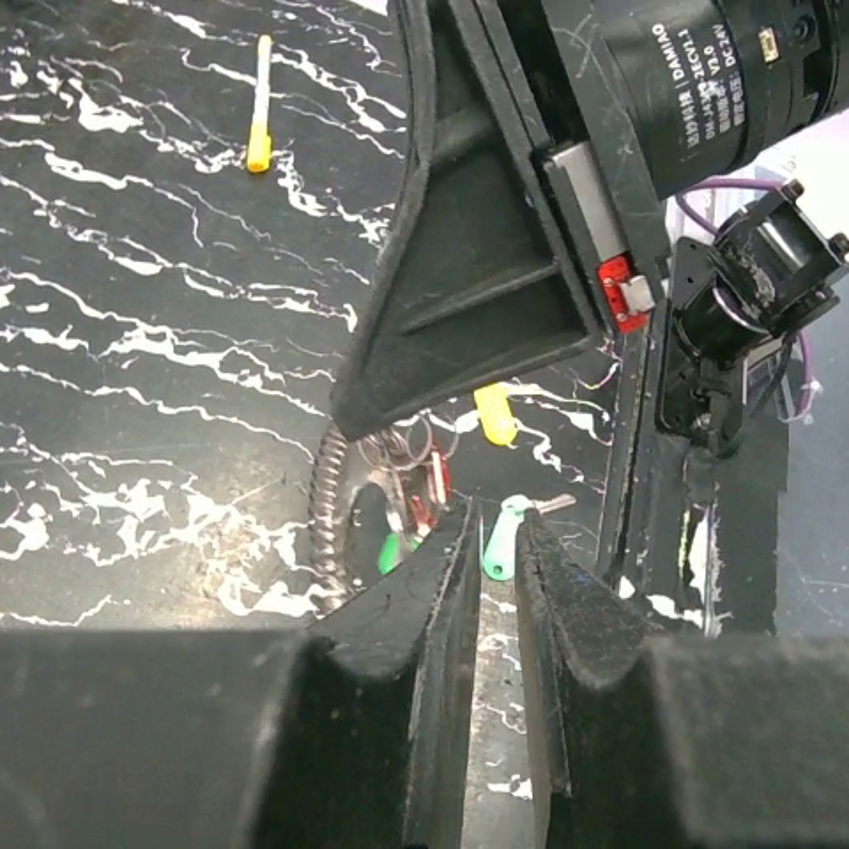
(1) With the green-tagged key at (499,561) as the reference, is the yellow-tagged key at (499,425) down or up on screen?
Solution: Up.
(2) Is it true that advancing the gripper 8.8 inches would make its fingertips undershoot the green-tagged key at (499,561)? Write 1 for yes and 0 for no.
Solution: 0
